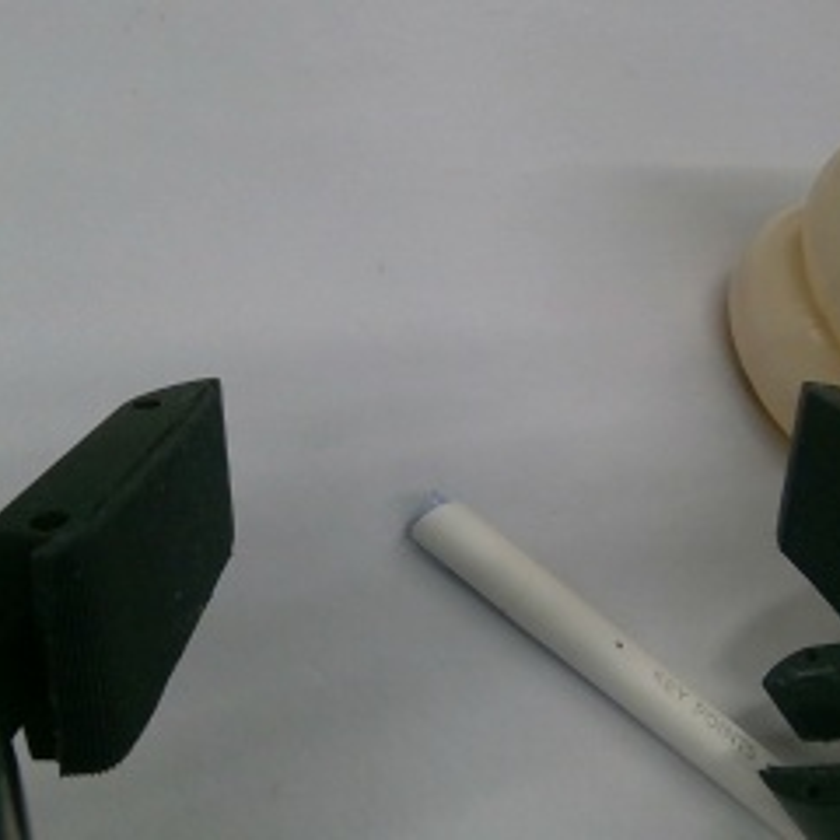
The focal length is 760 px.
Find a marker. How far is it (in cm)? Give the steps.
Location: (456, 533)
Endpoints: (425, 512), (769, 788)
Size in pixels = sqrt((769 - 425)**2 + (788 - 512)**2) = 441 px
Actual size ~ 9.3 cm
Depth = focal length * actual size / size in pixels = 760 * 9.3 / 441 = 16.0 cm
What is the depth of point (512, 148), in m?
0.24
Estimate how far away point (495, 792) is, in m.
0.15
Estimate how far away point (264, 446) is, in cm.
16.5
